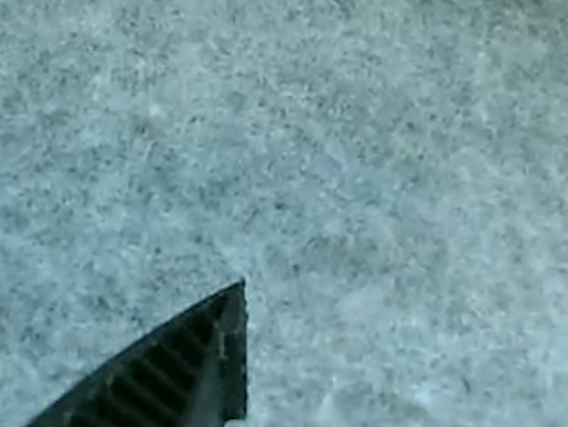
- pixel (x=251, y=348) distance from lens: 14.7cm.
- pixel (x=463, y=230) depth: 15.8cm.
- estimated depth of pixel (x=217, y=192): 15.1cm.
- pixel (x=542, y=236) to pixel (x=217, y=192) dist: 6.2cm.
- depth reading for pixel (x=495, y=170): 16.2cm.
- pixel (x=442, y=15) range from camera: 16.7cm.
